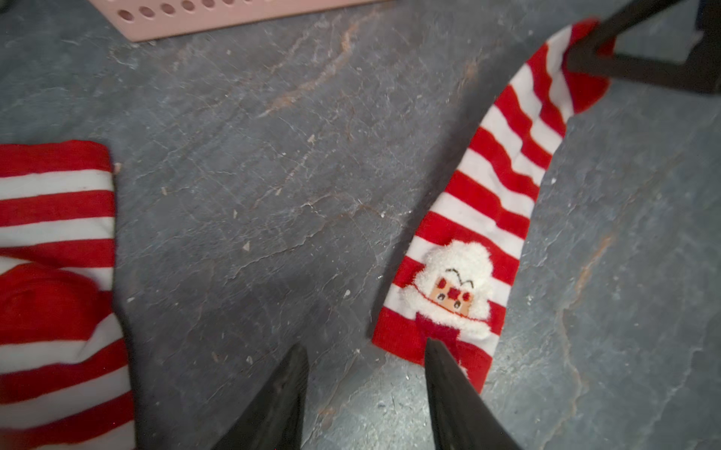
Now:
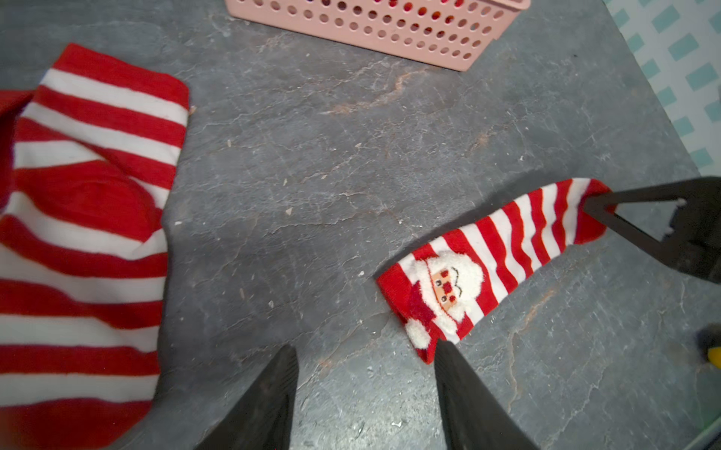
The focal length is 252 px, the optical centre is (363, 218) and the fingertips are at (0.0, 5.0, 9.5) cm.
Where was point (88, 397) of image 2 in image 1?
out of view
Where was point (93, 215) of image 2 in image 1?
[27, 328]
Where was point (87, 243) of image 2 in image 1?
[26, 361]
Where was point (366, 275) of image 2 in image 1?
[354, 294]
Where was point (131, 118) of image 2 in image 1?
[48, 204]
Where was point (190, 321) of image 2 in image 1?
[166, 404]
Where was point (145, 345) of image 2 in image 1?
[122, 446]
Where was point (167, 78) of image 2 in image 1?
[75, 145]
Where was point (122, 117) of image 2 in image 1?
[39, 206]
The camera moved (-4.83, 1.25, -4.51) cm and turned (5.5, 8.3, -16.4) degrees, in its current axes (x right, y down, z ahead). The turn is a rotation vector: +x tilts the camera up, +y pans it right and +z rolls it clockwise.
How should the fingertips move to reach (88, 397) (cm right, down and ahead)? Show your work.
In image 1: out of view, so can't triangulate
Depth ≈ 13.1 cm
Right of the camera ≈ -14.3 cm
Down from the camera ≈ 8.7 cm
Offset = (right, down, depth) − fingertips = (-14.3, 8.7, 13.1) − (0.0, 5.0, 9.5) = (-14.3, 3.7, 3.6) cm
If I closed now, would that point be between the fingertips? no
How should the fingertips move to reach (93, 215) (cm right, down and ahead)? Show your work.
In image 1: (27, 328)
Lens distortion: small
With the camera's turn undone = (27, 328) rotated by (-5.5, -8.3, 16.4) degrees = (-146, 253)
Parallax in x = -146 − 93 = -239 px
Pixels from centre = -146 − 363 = -509 px
Depth = (focal length × move right − pixels from centre × move ahead) / parallax = (252 × (-4.83) − (-509) × (-4.51)) / (-239) = (-1217.16 − 2295.59) / (-239) = -3512.75 / (-239) = 14.7 cm
Right of the camera = (x − centre x) × depth / focal length = (93 − 363) × 14.7 / 252 = -15.8 cm
Down from the camera = (y − centre y) × depth / focal length = (215 − 218) × 14.7 / 252 = -0.2 cm
Offset = (right, down, depth) − fingertips = (-15.8, -0.2, 14.7) − (0.0, 5.0, 9.5) = (-15.8, -5.2, 5.2) cm
If I closed now, would that point be between the fingertips? no
